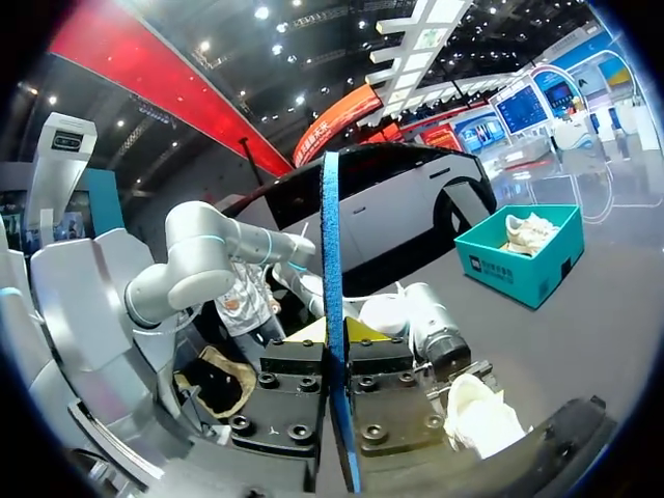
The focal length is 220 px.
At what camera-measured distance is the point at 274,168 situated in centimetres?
647.7

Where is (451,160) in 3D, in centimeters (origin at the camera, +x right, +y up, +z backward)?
(153.1, 103.9, -250.7)

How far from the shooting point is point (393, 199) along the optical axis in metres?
2.596

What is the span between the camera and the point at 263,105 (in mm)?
5349

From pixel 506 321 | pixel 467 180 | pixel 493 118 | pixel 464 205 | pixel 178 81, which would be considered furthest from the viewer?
pixel 493 118

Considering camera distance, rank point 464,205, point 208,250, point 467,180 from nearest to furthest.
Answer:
point 208,250 → point 464,205 → point 467,180

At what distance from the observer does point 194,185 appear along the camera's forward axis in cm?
574.1

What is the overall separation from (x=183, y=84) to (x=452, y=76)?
27.372ft

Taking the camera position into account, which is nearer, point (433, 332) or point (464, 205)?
point (433, 332)

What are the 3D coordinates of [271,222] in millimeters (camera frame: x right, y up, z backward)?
(-827, 204, -2709)

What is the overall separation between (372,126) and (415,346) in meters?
7.229

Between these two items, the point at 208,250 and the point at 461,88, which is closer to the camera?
the point at 208,250

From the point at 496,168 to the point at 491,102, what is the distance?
2.918 meters

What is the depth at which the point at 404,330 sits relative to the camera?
429 millimetres

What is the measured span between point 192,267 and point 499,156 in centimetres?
709.8

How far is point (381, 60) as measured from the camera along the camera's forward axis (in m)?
4.966

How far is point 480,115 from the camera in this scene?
17.883 feet

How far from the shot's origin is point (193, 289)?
1.048ft

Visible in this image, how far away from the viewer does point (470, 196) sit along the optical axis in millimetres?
762

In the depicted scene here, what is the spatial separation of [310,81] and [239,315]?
6421mm

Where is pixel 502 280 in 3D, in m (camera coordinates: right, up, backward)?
(0.445, -0.113, -0.459)

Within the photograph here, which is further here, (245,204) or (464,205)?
(245,204)

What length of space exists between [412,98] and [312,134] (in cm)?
372.0
